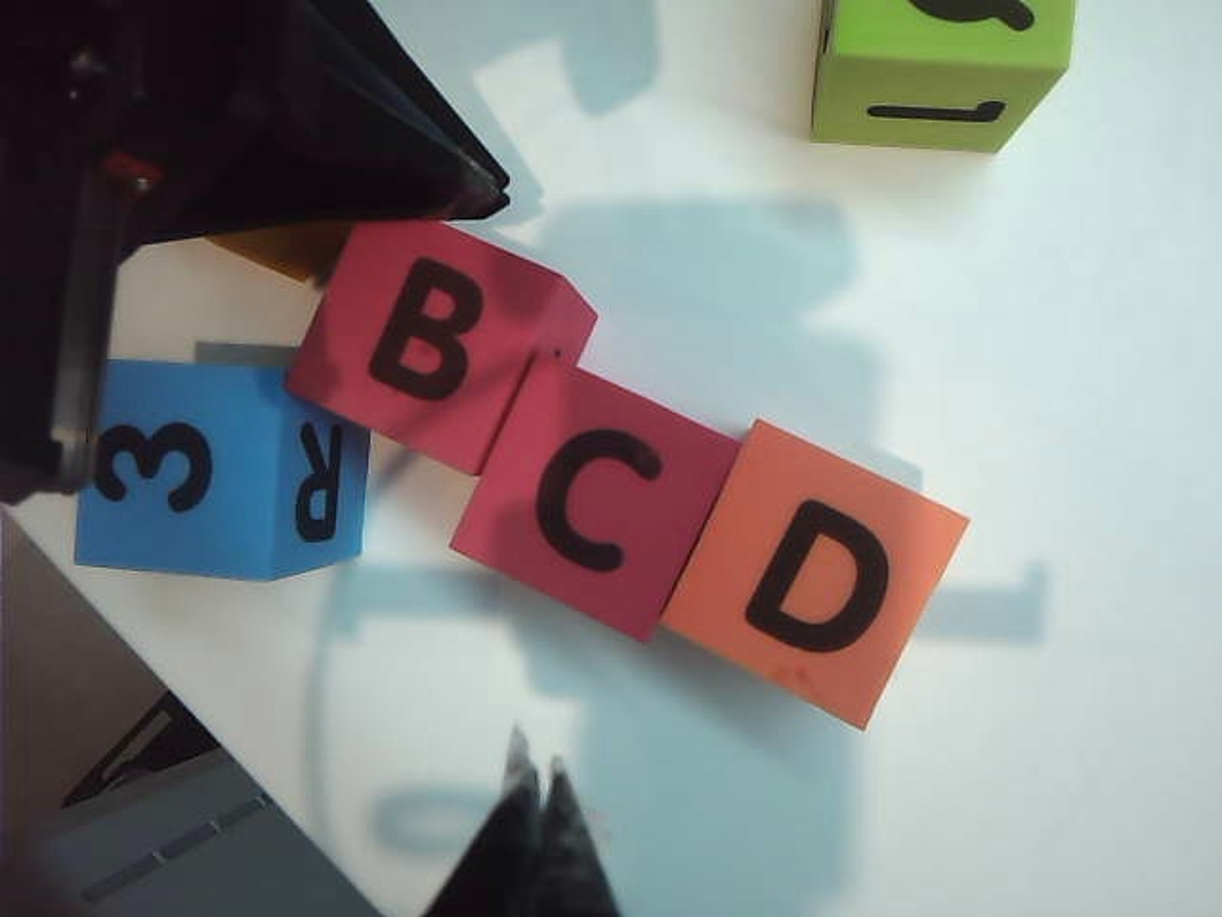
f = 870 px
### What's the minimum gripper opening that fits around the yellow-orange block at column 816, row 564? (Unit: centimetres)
It measures about 5 cm.

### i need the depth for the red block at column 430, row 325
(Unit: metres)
0.20 m from the camera.

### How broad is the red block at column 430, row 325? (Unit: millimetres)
My estimate is 50 mm.

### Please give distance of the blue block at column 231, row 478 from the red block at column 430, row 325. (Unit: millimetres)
Roughly 59 mm in a straight line.

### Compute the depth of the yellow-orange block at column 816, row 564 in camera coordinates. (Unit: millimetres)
The camera is 188 mm from the yellow-orange block at column 816, row 564.

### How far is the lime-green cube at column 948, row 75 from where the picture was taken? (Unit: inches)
8 in.

